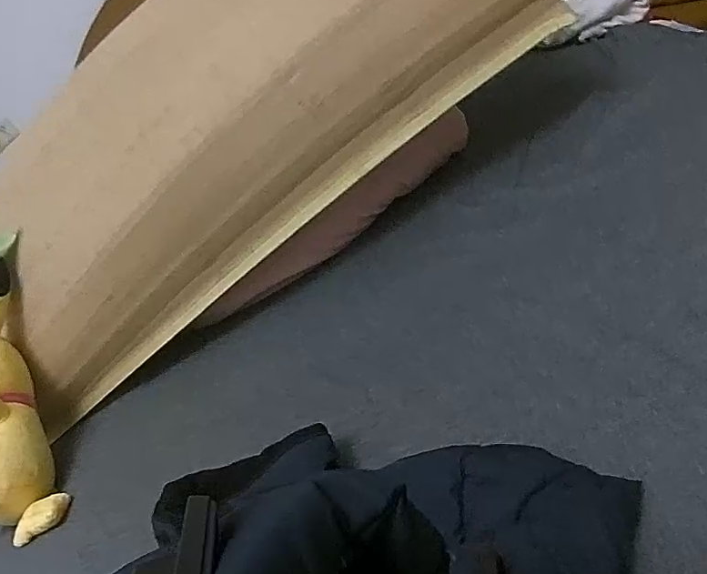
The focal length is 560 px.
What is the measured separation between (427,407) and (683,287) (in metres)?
0.22

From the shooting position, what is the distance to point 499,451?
32.1cm

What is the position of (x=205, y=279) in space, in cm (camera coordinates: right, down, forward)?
(-19.0, -1.1, 70.1)

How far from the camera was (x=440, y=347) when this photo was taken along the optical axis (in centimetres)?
47.7

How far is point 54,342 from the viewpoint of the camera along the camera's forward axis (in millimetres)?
742

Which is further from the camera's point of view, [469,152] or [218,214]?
[469,152]

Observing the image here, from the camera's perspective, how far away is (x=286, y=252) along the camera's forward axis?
0.72m

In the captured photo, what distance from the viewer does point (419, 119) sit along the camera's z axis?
2.009 feet

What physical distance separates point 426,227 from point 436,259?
0.08 m

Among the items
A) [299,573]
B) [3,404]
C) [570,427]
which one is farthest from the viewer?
[3,404]

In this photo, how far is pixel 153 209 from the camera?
2.161 ft

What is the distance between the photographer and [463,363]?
1.462 feet

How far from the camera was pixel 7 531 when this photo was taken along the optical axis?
65.0cm

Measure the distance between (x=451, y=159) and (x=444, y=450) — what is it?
0.53 meters

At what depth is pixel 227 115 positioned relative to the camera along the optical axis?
62.2cm

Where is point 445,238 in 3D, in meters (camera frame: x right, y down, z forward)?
(0.103, -0.054, 0.616)

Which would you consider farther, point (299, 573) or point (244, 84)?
point (244, 84)

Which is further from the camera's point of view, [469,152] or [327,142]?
[469,152]

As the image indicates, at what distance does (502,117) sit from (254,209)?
1.325 ft

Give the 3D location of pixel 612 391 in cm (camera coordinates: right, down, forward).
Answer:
(17.5, 6.2, 33.9)

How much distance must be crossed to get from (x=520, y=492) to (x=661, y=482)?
8.6 cm

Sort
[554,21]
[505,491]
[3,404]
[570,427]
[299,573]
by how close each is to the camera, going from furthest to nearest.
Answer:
1. [3,404]
2. [554,21]
3. [570,427]
4. [505,491]
5. [299,573]

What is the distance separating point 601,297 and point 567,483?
18.1 cm
